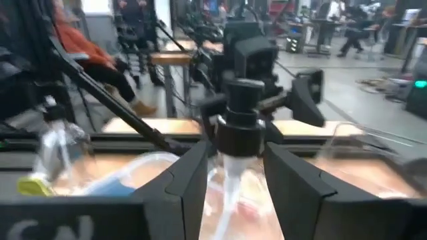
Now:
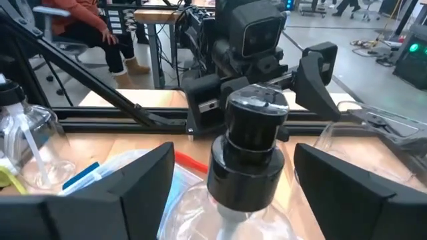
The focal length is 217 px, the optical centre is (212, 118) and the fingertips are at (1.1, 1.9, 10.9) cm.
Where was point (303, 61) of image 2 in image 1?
[295, 82]
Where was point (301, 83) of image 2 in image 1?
[294, 99]
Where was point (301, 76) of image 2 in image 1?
[294, 94]
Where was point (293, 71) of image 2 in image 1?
[288, 91]
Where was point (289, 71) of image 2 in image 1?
[285, 91]
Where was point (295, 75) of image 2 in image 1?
[290, 94]
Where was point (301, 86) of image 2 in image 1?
[294, 102]
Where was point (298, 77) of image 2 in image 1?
[292, 96]
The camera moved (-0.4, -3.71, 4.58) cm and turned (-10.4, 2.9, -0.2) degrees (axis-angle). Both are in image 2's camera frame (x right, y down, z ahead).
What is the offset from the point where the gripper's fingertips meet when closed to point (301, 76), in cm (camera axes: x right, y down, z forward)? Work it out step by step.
Match in image 1: (294, 94)
Lens distortion: small
With the camera's turn undone = (294, 94) rotated by (10.4, -2.9, 0.2) degrees = (285, 54)
Disparity in y = 54 - 76 = -22 px
Pixels from centre = 54 - 118 = -64 px
Depth = (focal length * move down - pixels from centre * move ahead) / disparity = (217 * (-3.71) - (-64) * 4.58) / (-22) = (-805.07 - (-293.12)) / (-22) = -511.95 / (-22) = 23.3 cm
Right of the camera = (x - centre x) * depth / focal length = (301 - 212) * 23.3 / 217 = 9.6 cm
Down from the camera = (y - centre y) * depth / focal length = (76 - 118) * 23.3 / 217 = -4.5 cm
From the fingertips = (right, down, depth) - fingertips = (9.6, -4.5, 23.3) - (1.1, 1.9, 10.9) = (8.5, -6.4, 12.4) cm
Would the fingertips close on that exact spot? no
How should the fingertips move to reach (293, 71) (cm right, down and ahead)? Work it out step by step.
Match in image 1: (288, 91)
Lens distortion: small
With the camera's turn undone = (288, 91) rotated by (10.4, -2.9, 0.2) degrees = (279, 51)
Disparity in y = 51 - 71 = -20 px
Pixels from centre = 51 - 118 = -67 px
Depth = (focal length * move down - pixels from centre * move ahead) / disparity = (217 * (-3.71) - (-67) * 4.58) / (-20) = (-805.07 - (-306.86)) / (-20) = -498.21 / (-20) = 24.9 cm
Right of the camera ≈ 9.3 cm
Down from the camera ≈ -5.6 cm
From the fingertips = (right, down, depth) - fingertips = (9.3, -5.6, 24.9) - (1.1, 1.9, 10.9) = (8.2, -7.5, 14.0) cm
Would the fingertips close on that exact spot? no
